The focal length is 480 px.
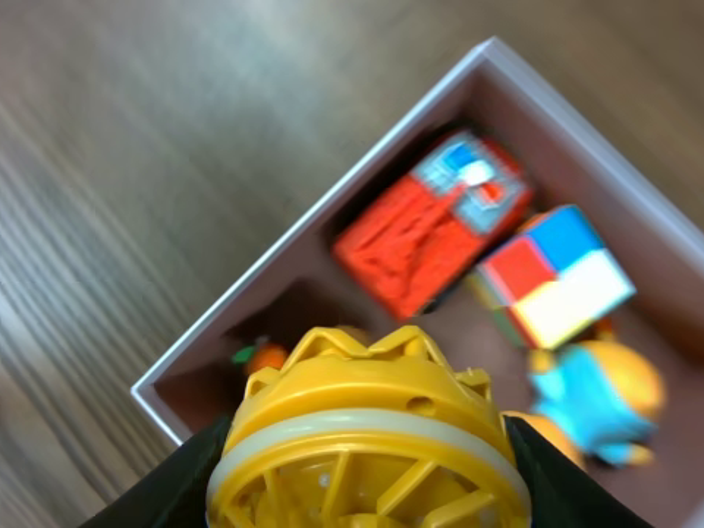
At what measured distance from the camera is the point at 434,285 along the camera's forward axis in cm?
20.1

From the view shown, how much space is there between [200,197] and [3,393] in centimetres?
15.4

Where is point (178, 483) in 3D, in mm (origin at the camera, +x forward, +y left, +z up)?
(67, 24, -31)

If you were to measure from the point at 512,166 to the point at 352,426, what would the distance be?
0.602ft

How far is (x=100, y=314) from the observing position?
0.273 meters

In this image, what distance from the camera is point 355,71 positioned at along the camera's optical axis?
10.97 inches

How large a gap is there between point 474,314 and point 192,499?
0.214m

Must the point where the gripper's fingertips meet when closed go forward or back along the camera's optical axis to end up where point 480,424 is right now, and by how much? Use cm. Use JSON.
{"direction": "back", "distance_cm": 2.1}

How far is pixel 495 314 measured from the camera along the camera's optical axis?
10.09 inches

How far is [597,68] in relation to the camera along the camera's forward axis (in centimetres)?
27.4

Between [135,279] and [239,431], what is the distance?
0.224 meters

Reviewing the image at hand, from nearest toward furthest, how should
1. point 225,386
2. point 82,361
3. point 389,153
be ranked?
point 389,153 < point 225,386 < point 82,361

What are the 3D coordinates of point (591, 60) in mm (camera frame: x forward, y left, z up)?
(274, -143, 121)

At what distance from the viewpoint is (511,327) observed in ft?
0.789

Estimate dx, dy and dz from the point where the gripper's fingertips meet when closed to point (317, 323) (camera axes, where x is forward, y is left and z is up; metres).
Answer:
(0.171, 0.023, 0.002)

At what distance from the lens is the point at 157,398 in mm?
183

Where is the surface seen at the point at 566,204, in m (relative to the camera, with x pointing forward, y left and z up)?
(0.220, -0.102, 0.028)

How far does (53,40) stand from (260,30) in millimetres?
123

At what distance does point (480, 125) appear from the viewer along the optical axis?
228 millimetres

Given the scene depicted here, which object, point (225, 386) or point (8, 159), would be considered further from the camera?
point (8, 159)

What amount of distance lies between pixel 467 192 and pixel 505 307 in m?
0.060

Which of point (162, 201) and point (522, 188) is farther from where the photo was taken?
point (162, 201)

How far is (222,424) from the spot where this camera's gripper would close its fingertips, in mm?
29

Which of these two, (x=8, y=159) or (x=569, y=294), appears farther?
(x=8, y=159)

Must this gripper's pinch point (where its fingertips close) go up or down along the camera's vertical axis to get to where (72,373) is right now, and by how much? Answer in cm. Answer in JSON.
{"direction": "down", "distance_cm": 2.6}

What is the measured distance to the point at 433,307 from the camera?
0.855ft

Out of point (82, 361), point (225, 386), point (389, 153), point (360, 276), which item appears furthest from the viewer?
point (82, 361)
